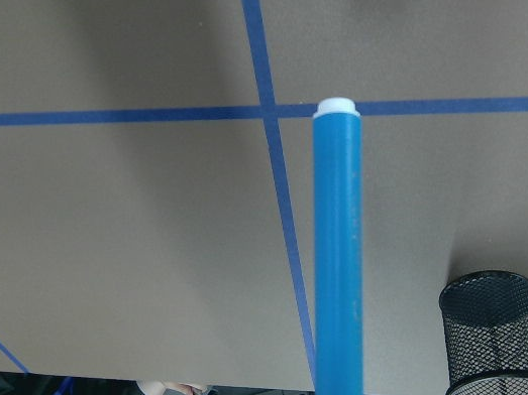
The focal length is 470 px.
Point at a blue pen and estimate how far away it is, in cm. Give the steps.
Pixel: (337, 123)
Edge pixels: (316, 286), (361, 286)
Apparent span = 361 − 316 = 45 px
Actual span ≈ 1.2 cm
Depth = focal length × actual span / apparent span = 470 × 1.2 / 45 = 12.5 cm
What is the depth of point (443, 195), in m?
0.34
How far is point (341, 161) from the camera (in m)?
0.12
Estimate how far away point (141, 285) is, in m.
0.47
